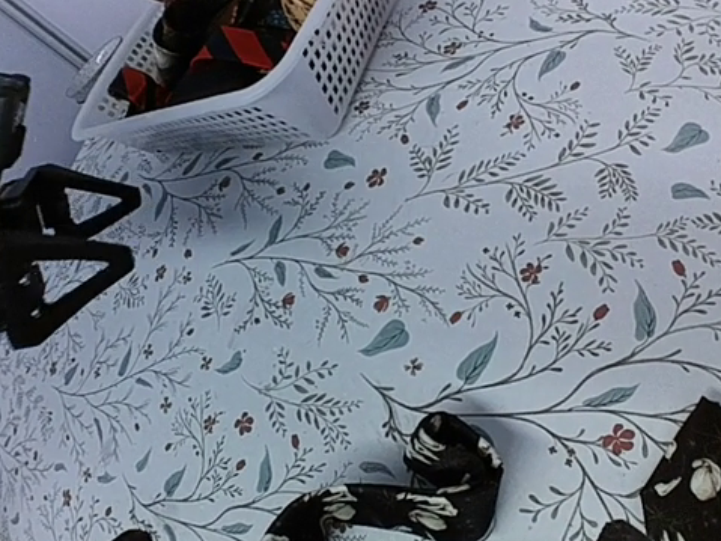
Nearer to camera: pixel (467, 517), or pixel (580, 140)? Pixel (467, 517).
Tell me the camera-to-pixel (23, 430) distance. Approx. 514 millimeters.
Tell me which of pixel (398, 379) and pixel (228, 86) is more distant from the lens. Pixel (228, 86).
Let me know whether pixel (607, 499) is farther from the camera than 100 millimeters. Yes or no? Yes.
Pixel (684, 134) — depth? Approx. 263 millimeters.
